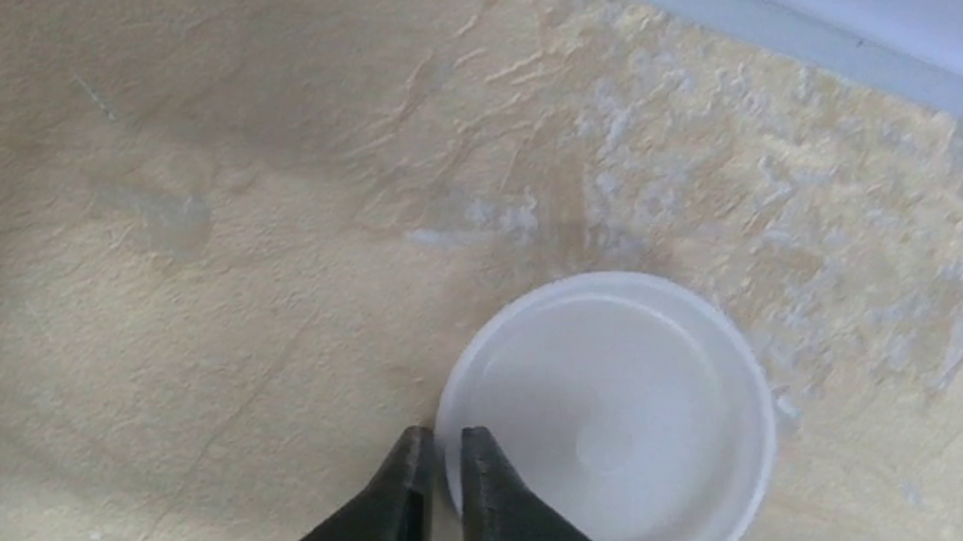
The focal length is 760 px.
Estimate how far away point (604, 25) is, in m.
0.16
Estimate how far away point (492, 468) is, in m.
0.12
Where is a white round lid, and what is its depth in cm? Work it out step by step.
Location: (606, 375)
Endpoints: (459, 360), (772, 464)
Span in the image = √((772 − 459)² + (464 − 360)²) = 330 px
Real span ≈ 6.9 cm
Distance = focal length × real span / span in the image = 760 × 6.9 / 330 = 15.9 cm
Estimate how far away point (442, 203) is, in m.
0.15
